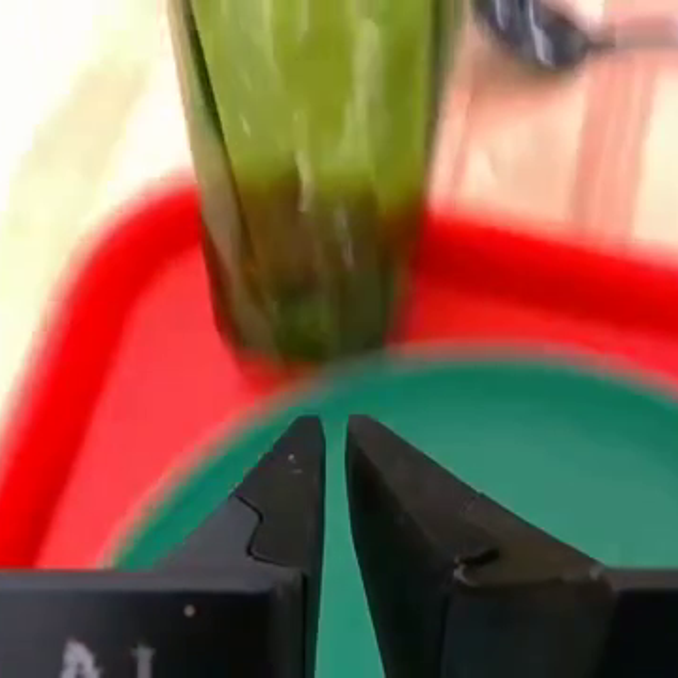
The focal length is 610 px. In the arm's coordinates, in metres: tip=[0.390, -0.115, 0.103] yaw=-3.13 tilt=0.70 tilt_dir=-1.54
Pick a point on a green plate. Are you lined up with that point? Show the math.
Green plate: pixel (643, 479)
Where the gripper would land if lowered vertically: (316, 507)
Gap right in the image ≈ 0.097 m
Gap up in the image ≈ 0.005 m
Image right, in the arm's axes = (cos(yaw), sin(yaw)) = (cos(-3.13), sin(-3.13)) = (-1.000, -0.012)
Image up, in the arm's axes = (-sin(yaw), cos(yaw)) = (0.012, -1.000)
Move = gap right × image right + gap up × image up = 0.097 × (-1.000, -0.012) + 0.005 × (0.012, -1.000) = (-0.097, -0.006) m
Target = tip + move = (0.390, -0.115) + (-0.097, -0.006) = (0.293, -0.121) m
Distance to move = √((-0.097)² + (-0.006)²) = 0.097 m
Lined up (within 0.02 m)? 0.097 ≥ 0.02, so no
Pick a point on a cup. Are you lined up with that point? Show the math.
Cup: pixel (304, 283)
Where the gripper would land if lowered vertically: (316, 507)
Gap right in the image ≈ -0.003 m
Gap up in the image ≈ 0.059 m
Image right, in the arm's axes = (cos(yaw), sin(yaw)) = (cos(-3.13), sin(-3.13)) = (-1.000, -0.012)
Image up, in the arm's axes = (-sin(yaw), cos(yaw)) = (0.012, -1.000)
Move = gap right × image right + gap up × image up = -0.003 × (-1.000, -0.012) + 0.059 × (0.012, -1.000) = (0.004, -0.059) m
Target = tip + move = (0.390, -0.115) + (0.004, -0.059) = (0.394, -0.174) m
Distance to move = √(0.004² + (-0.059)²) = 0.059 m
Lined up (within 0.02 m)? 0.059 ≥ 0.02, so no
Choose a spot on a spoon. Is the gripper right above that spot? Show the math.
Spoon: pixel (543, 53)
Where the gripper would land if lowered vertically: (316, 507)
Gap right in the image ≈ 0.096 m
Gap up in the image ≈ 0.175 m
Image right, in the arm's axes = (cos(yaw), sin(yaw)) = (cos(-3.13), sin(-3.13)) = (-1.000, -0.012)
Image up, in the arm's axes = (-sin(yaw), cos(yaw)) = (0.012, -1.000)
Move = gap right × image right + gap up × image up = 0.096 × (-1.000, -0.012) + 0.175 × (0.012, -1.000) = (-0.094, -0.176) m
Target = tip + move = (0.390, -0.115) + (-0.094, -0.176) = (0.296, -0.291) m
Distance to move = √((-0.094)² + (-0.176)²) = 0.200 m
Lined up (within 0.02 m)? 0.200 ≥ 0.02, so no
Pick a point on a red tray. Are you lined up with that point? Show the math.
Red tray: pixel (136, 385)
Where the gripper would land if lowered vertically: (316, 507)
Gap right in the image ≈ -0.063 m
Gap up in the image ≈ 0.044 m
Image right, in the arm's axes = (cos(yaw), sin(yaw)) = (cos(-3.13), sin(-3.13)) = (-1.000, -0.012)
Image up, in the arm's axes = (-sin(yaw), cos(yaw)) = (0.012, -1.000)
Move = gap right × image right + gap up × image up = -0.063 × (-1.000, -0.012) + 0.044 × (0.012, -1.000) = (0.064, -0.043) m
Target = tip + move = (0.390, -0.115) + (0.064, -0.043) = (0.454, -0.158) m
Distance to move = √(0.064² + (-0.043)²) = 0.077 m
Lined up (within 0.02 m)? 0.077 ≥ 0.02, so no
